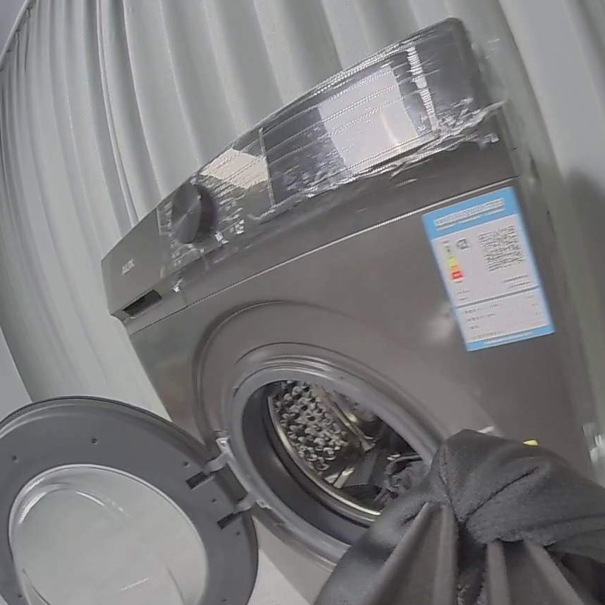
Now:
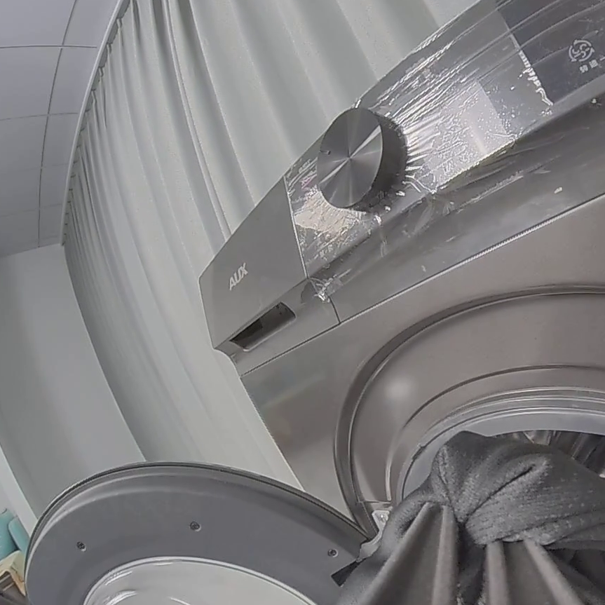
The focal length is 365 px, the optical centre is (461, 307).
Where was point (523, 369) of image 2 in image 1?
[283, 343]
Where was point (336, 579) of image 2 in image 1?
[189, 484]
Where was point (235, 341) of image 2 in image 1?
[125, 311]
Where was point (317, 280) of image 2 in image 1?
[173, 278]
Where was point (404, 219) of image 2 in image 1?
[215, 252]
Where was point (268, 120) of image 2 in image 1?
[175, 99]
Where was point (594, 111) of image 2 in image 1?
[297, 210]
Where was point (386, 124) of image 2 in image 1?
[206, 194]
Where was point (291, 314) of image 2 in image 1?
[159, 297]
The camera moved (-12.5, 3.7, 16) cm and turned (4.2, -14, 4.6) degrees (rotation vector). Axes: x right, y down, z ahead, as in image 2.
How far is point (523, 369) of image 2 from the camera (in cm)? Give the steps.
Match in image 1: (283, 343)
Lens distortion: too large to triangulate
Estimated depth ≈ 21.8 cm
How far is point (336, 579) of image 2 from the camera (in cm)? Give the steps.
Match in image 1: (189, 484)
Lens distortion: too large to triangulate
Estimated depth ≈ 29.2 cm
